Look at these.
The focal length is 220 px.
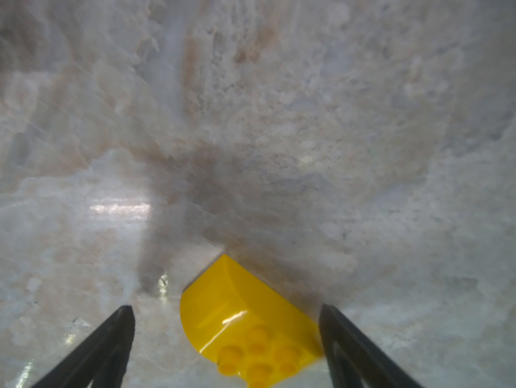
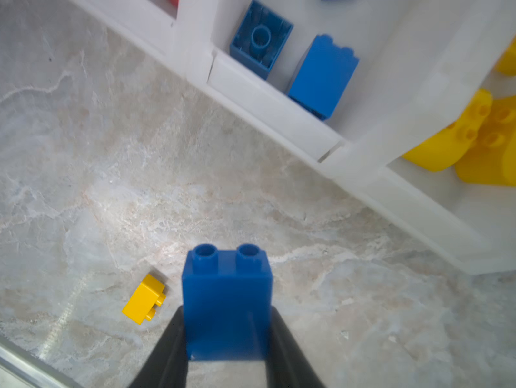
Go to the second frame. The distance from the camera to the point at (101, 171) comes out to 0.168 m.
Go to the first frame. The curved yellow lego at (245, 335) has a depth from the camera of 0.079 m.
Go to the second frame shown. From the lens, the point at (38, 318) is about 0.175 m away.
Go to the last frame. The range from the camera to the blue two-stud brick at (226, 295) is 0.074 m.
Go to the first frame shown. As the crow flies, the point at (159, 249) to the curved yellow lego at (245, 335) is 0.046 m.
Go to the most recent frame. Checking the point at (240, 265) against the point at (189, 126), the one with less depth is the point at (240, 265).
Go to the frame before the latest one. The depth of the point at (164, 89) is 0.062 m.
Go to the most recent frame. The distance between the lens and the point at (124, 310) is 0.168 m.
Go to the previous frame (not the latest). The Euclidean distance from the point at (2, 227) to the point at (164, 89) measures 0.090 m.
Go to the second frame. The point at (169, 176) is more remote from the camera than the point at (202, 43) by 0.056 m.
